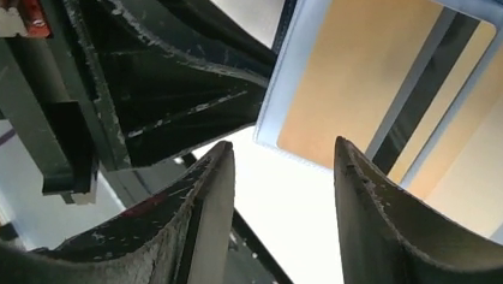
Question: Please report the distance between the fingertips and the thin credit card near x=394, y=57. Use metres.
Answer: 0.052 m

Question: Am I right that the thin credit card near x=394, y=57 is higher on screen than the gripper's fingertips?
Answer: yes

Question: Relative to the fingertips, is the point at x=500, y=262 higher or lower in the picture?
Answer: lower

